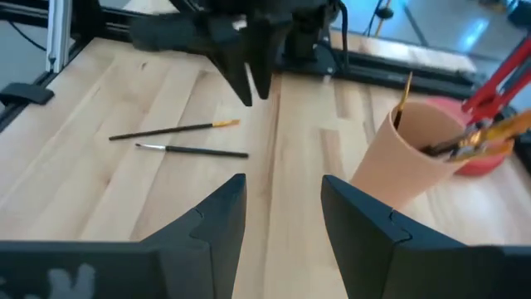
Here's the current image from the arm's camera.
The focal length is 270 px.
Operator: Is the separation between the tan cup at <406, 153> and the tool tip below 24 cm? Return a boolean.
Robot: true
